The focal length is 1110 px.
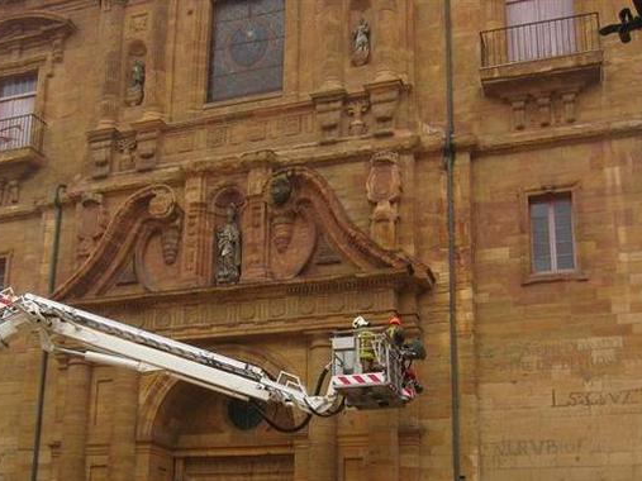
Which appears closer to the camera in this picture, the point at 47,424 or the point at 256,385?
the point at 256,385

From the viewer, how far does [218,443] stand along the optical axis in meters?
20.5

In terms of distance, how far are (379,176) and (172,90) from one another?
546cm

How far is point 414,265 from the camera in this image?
18898 mm

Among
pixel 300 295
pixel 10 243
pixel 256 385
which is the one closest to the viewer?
pixel 256 385

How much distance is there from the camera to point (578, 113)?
19.6 metres

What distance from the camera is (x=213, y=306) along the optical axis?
20311 mm

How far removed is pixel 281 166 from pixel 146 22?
529 centimetres

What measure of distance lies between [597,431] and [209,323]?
7.05 meters

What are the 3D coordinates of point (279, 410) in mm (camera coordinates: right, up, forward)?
(-761, -3100, 20205)

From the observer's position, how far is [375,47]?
2124 centimetres

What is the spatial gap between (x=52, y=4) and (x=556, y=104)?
39.6 ft

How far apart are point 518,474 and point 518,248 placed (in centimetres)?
382

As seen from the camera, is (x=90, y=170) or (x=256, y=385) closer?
(x=256, y=385)

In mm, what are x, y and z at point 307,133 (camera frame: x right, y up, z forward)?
(-268, 2053, 21314)

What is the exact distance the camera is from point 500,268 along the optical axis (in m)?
19.1

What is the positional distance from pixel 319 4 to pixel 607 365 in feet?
30.0

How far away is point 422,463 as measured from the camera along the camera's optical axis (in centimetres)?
1832

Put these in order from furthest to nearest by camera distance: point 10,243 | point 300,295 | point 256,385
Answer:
point 10,243
point 300,295
point 256,385

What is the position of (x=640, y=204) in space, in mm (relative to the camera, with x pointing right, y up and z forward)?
(5312, 601, 18662)

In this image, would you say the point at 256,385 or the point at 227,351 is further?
the point at 227,351

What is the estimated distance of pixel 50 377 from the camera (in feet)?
71.3

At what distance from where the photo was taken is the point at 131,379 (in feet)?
66.8
